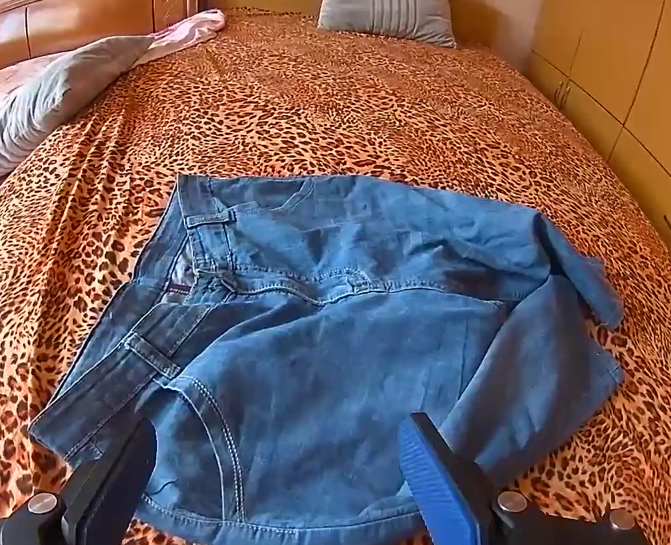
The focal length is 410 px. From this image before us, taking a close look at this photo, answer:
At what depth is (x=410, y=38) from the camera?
1.21 m

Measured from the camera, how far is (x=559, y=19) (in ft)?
4.06

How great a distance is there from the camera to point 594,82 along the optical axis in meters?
1.10

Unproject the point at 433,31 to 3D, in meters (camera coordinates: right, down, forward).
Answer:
(0.357, -0.812, 1.204)

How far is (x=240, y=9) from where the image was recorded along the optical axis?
1304mm

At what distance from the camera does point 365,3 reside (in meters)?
1.15

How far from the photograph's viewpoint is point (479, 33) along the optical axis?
139.9 centimetres

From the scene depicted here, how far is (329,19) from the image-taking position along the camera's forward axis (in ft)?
3.85

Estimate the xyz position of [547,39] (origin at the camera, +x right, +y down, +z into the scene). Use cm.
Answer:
(90.4, -96.2, 134.1)

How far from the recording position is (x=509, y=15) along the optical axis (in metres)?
1.34
